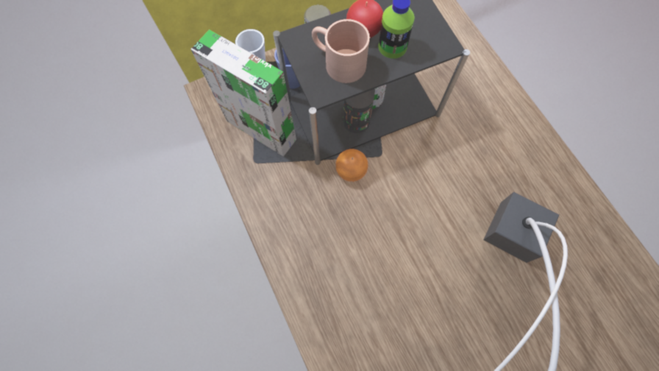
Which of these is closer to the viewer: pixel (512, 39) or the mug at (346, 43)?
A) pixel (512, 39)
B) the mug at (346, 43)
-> B)
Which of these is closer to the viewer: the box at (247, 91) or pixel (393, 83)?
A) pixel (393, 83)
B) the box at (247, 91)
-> B)
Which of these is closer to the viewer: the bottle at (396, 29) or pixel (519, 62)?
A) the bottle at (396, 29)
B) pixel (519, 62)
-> A)
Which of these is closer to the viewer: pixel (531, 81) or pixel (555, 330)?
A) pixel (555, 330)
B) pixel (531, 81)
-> A)
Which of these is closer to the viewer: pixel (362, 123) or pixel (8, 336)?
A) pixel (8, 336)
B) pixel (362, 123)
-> B)
